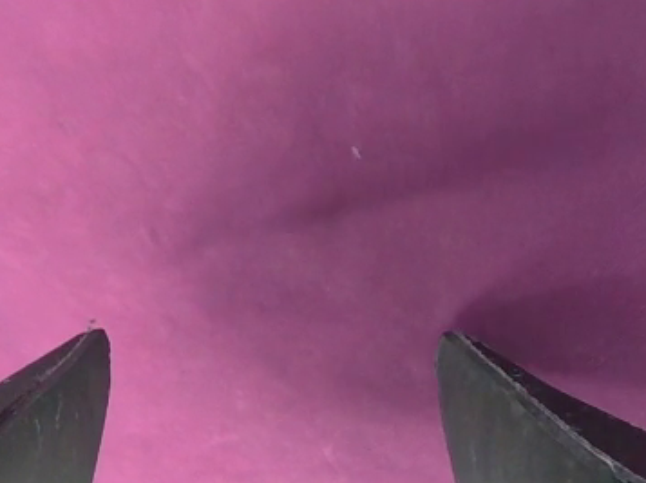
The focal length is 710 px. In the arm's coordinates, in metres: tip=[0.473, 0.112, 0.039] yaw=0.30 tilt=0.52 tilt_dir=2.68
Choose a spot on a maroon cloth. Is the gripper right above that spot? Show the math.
Maroon cloth: pixel (277, 98)
Going straight down, the gripper lands at: (311, 289)
Error right in the image ≈ -0.008 m
Error up in the image ≈ 0.045 m
Image right, in the arm's axes = (cos(yaw), sin(yaw)) = (cos(0.30), sin(0.30)) = (0.955, 0.296)
Image up, in the arm's axes = (-sin(yaw), cos(yaw)) = (-0.296, 0.955)
Move = error right · image right + error up · image up = -0.008 · (0.955, 0.296) + 0.045 · (-0.296, 0.955) = (-0.021, 0.041) m
New position = tip + move = (0.473, 0.112) + (-0.021, 0.041) = (0.452, 0.153) m
Length of the move = √((-0.021)² + 0.041²) = 0.046 m
Lined up (within 0.02 m)? 0.046 ≥ 0.02, so no
